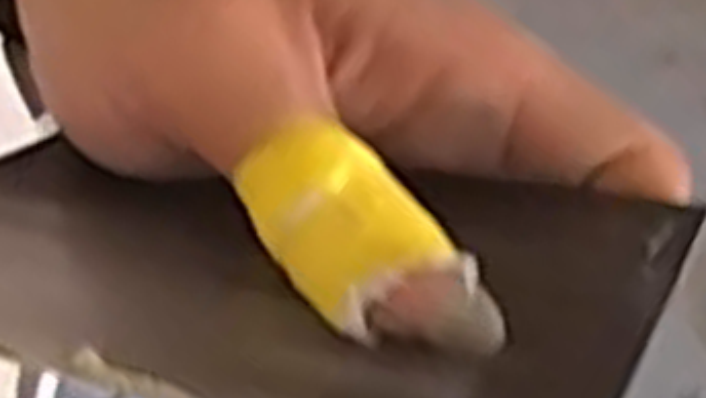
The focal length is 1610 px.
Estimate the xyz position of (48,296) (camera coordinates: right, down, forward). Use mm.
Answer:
(-49, 16, 264)

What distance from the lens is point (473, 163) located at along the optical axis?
0.289 meters

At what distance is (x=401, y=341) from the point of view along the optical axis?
252mm

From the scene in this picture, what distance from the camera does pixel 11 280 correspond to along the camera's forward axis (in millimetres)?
268

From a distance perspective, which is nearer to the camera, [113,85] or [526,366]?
[526,366]

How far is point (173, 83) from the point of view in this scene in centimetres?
26.8

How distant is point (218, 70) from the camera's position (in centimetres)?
26.6

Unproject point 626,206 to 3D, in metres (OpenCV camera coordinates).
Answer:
(0.047, 0.001, 0.275)

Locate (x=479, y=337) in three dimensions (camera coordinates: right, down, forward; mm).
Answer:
(20, 21, 249)

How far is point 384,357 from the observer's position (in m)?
0.250

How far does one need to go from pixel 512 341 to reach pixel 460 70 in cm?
5.4

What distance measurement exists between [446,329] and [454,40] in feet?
0.186

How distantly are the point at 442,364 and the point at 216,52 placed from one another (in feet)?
0.211

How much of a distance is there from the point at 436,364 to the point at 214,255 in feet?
0.153

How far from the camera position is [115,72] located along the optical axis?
0.901 feet

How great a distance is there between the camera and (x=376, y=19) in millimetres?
279

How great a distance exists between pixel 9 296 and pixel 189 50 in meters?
0.050

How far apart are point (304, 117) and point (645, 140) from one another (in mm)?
62

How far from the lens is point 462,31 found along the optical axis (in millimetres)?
281
